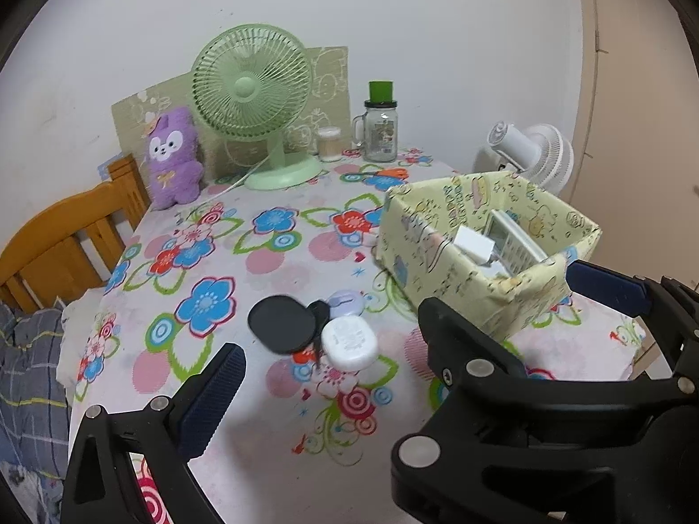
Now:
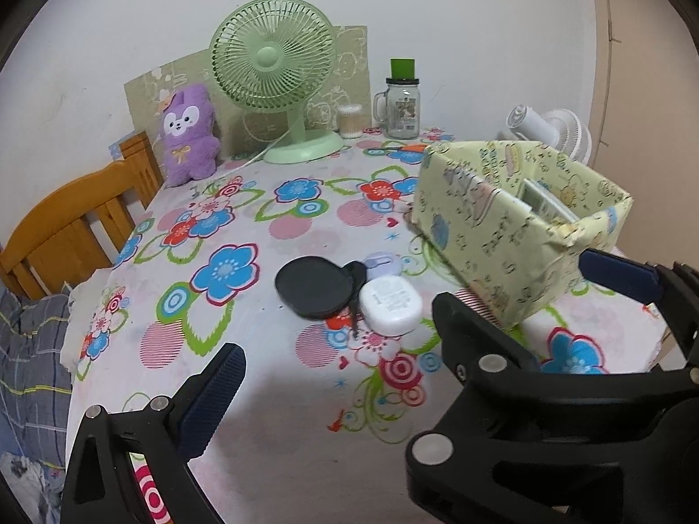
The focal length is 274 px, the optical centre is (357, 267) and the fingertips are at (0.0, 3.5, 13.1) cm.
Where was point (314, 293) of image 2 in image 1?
[282, 331]
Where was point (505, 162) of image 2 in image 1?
[471, 195]
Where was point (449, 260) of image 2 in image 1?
[409, 298]
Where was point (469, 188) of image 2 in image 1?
[421, 237]
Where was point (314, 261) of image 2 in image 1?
[283, 300]
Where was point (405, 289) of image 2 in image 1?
[362, 329]
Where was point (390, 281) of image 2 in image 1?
[349, 322]
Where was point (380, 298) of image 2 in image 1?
[338, 338]
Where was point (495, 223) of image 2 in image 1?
[443, 273]
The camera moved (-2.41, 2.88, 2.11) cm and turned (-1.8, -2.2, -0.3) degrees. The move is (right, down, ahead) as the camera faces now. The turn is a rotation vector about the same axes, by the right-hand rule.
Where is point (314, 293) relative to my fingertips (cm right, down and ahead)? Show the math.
In image 1: (282, 331)
Lens distortion: too large to triangulate
Estimated depth: about 21.7 cm
Right of the camera = (x - centre x) * depth / focal length = (314 - 357) * 21.7 / 274 = -3.4 cm
Down from the camera = (y - centre y) * depth / focal length = (293 - 267) * 21.7 / 274 = 2.1 cm
From the fingertips = (right, down, depth) - fingertips = (-3.4, 2.1, 21.7) - (0.0, 3.5, 13.1) = (-3.4, -1.4, 8.6) cm
Between the fingers? no
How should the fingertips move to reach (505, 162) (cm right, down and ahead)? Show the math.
In image 1: (471, 195)
Lens distortion: too large to triangulate
Estimated depth: about 26.6 cm
Right of the camera: about 17.0 cm
Down from the camera: about -12.2 cm
From the fingertips = (right, down, depth) - fingertips = (17.0, -12.2, 26.6) - (0.0, 3.5, 13.1) = (17.0, -15.7, 13.5) cm
Between the fingers? no
